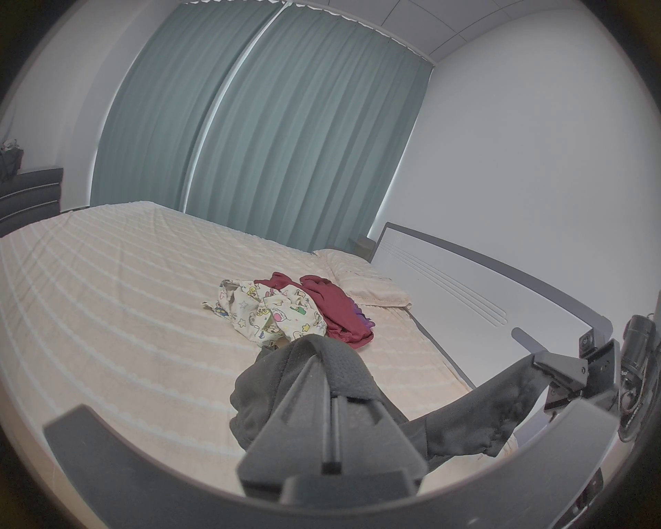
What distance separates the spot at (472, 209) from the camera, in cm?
71.3
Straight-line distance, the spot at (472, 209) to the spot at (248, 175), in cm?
164.6
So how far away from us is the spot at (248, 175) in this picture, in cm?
138.6
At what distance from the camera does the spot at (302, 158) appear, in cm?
142.0
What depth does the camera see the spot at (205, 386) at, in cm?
25.1
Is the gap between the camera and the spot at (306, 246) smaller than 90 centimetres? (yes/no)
No.
